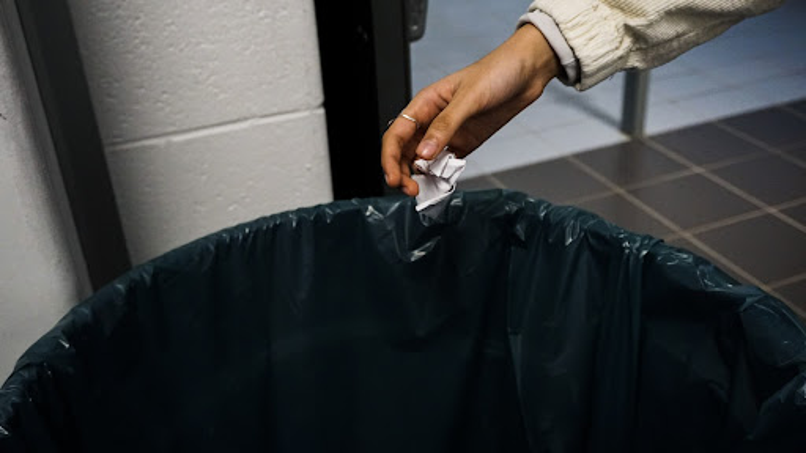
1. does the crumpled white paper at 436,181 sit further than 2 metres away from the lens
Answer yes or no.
no
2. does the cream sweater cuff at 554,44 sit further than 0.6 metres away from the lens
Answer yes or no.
yes
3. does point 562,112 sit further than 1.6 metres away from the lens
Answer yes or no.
yes
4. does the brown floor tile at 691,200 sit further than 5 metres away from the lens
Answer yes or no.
no
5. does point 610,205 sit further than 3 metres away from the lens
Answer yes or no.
no
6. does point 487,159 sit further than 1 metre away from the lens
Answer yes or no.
yes
